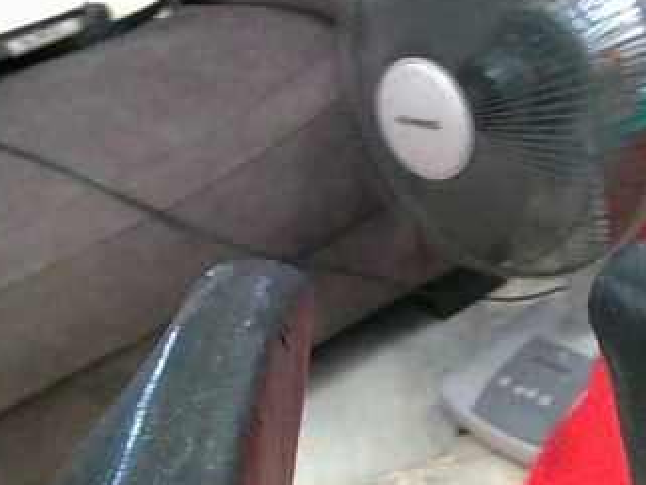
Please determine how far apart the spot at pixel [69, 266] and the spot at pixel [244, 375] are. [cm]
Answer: 72.6 cm
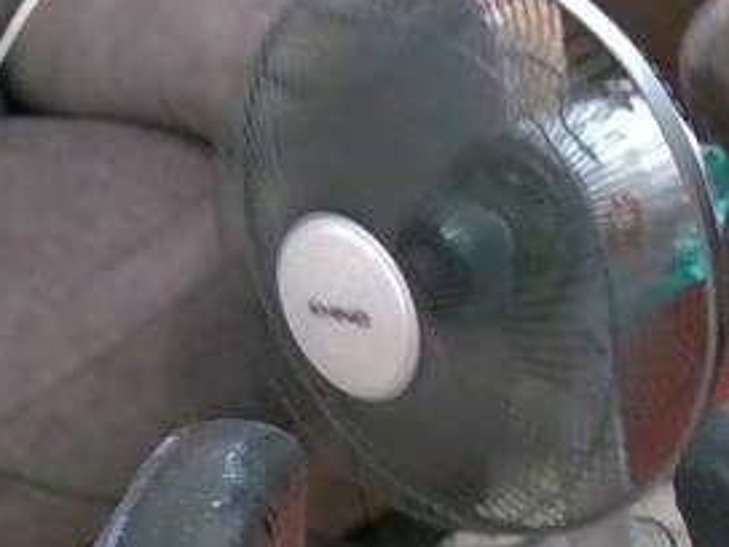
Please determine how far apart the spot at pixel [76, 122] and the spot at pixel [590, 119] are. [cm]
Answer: 53.4 cm
